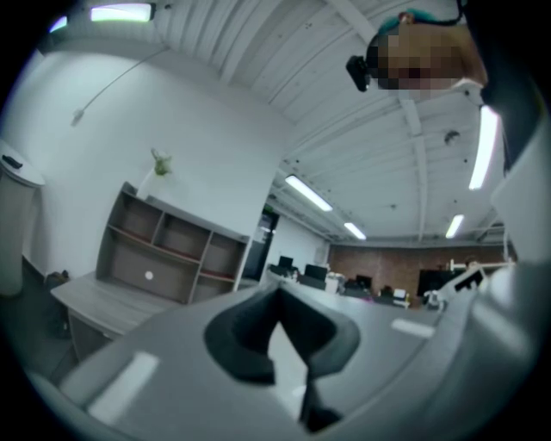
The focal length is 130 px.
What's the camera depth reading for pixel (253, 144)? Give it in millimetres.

1096 mm

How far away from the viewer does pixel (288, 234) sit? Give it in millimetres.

4585 mm

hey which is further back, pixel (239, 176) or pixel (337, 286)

pixel (337, 286)

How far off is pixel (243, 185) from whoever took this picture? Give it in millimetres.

1021 mm

